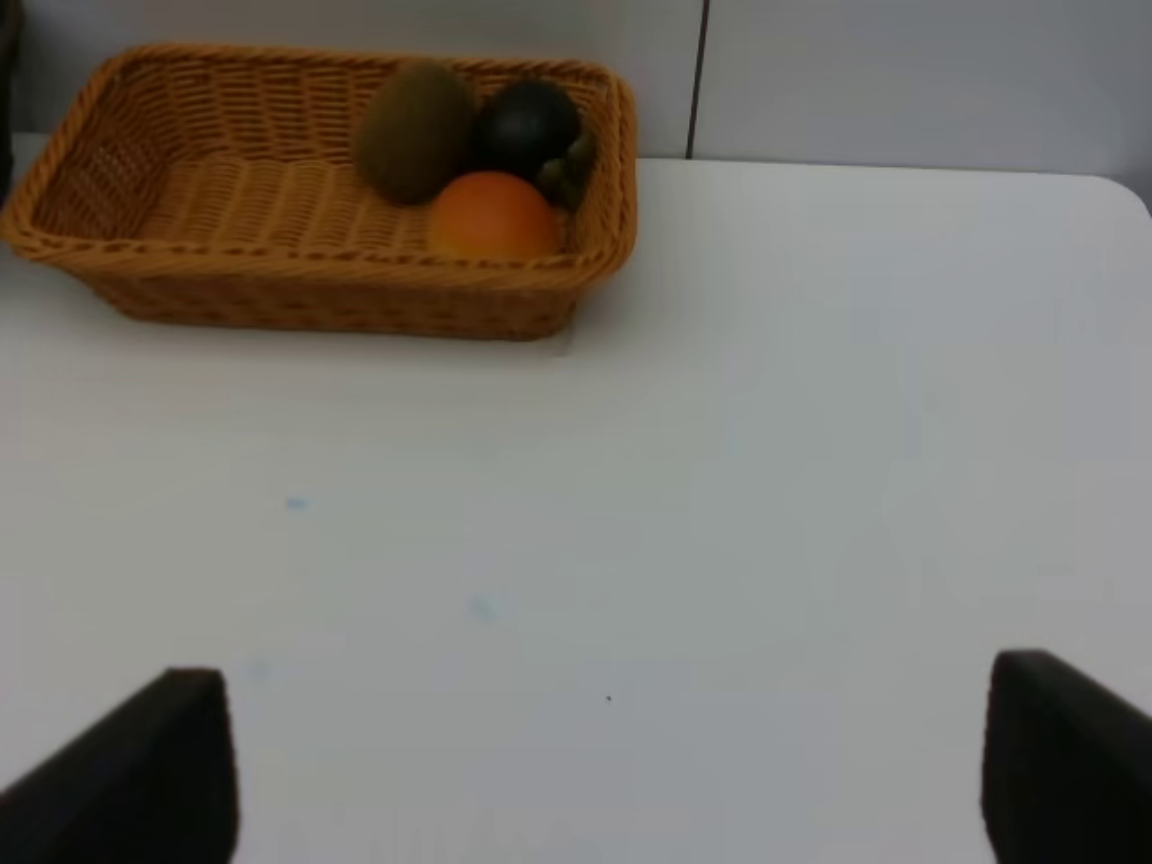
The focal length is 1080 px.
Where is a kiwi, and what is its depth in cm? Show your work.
Pixel: (409, 143)
Endpoints: (371, 186), (461, 78)
Apparent size = √((461 − 371)² + (186 − 78)²) = 141 px
Real size ≈ 8.6 cm
Depth = focal length × real size / apparent size = 1080 × 8.6 / 141 = 65.9 cm
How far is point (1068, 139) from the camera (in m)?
0.721
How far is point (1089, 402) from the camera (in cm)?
58.1
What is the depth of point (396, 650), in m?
0.470
